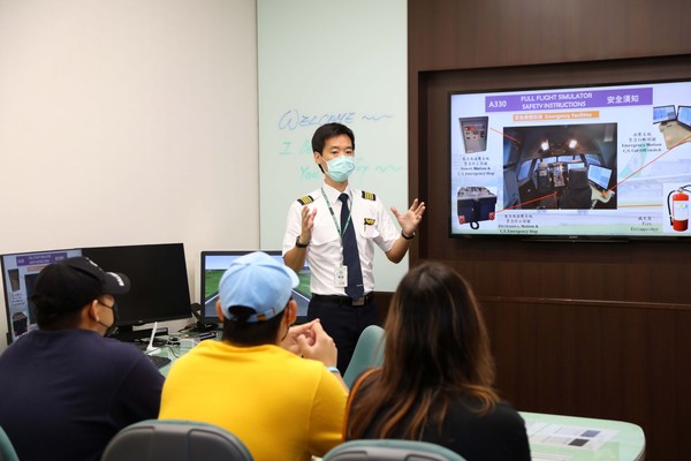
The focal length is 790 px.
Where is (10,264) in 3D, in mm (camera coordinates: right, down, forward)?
(-1355, 138, 3186)

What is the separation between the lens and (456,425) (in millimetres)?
1578

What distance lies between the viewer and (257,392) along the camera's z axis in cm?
184

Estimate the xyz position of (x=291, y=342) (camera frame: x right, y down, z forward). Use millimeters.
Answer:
(-164, 344, 2412)

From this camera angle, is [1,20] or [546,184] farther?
[546,184]

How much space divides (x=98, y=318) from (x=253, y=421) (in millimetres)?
681

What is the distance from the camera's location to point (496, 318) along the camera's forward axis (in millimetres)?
4527

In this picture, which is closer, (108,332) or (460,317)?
(460,317)

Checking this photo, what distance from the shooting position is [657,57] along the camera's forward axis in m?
4.21

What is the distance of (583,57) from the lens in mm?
4297

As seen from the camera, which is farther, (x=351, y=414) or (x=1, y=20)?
(x=1, y=20)

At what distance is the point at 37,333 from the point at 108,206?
1.84 m

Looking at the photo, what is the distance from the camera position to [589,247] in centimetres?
442

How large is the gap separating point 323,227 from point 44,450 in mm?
2141

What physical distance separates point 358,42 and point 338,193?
3.95 ft

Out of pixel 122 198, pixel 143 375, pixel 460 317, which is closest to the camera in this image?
pixel 460 317

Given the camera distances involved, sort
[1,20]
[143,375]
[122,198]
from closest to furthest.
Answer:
[143,375]
[1,20]
[122,198]

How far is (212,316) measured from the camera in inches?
166

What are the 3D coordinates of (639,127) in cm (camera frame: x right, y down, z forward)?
(159, -56, 425)

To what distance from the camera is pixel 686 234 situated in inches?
164

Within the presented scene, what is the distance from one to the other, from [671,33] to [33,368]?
353 centimetres

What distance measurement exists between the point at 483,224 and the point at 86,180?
2205 mm

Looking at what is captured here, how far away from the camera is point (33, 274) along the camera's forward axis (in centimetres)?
328
